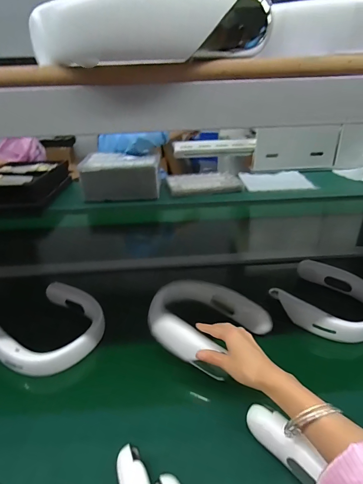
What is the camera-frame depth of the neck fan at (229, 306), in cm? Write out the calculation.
Opposite edges: (173, 282), (264, 334)
True span across the line of sight ≈ 19.5 cm
Span in the image = √((264 - 173)² + (334 - 282)²) = 105 px
Focal length ≈ 310 px
Depth = focal length × true span / span in the image = 310 × 19.5 / 105 = 57.6 cm
